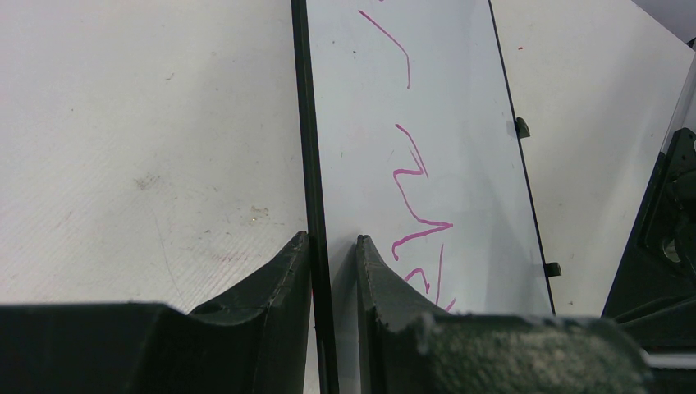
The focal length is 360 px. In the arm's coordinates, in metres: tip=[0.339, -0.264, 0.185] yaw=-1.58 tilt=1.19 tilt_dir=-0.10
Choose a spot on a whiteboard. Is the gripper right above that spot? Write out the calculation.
Whiteboard: pixel (423, 180)
Going straight down, the gripper lands at: (294, 275)
Error right in the picture ≈ 0.057 m
Error up in the picture ≈ 0.044 m
Picture right, in the arm's axes = (cos(yaw), sin(yaw)) = (cos(-1.58), sin(-1.58)) = (-0.009, -1.000)
Picture up, in the arm's axes = (-sin(yaw), cos(yaw)) = (1.000, -0.009)
Move = error right * picture right + error up * picture up = 0.057 * (-0.009, -1.000) + 0.044 * (1.000, -0.009) = (0.043, -0.057) m
Target = tip + move = (0.339, -0.264) + (0.043, -0.057) = (0.382, -0.321) m
Distance to move = sqrt(0.043^2 + (-0.057)^2) = 0.071 m
Lined up (within 0.02 m)? 0.071 >= 0.02, so no
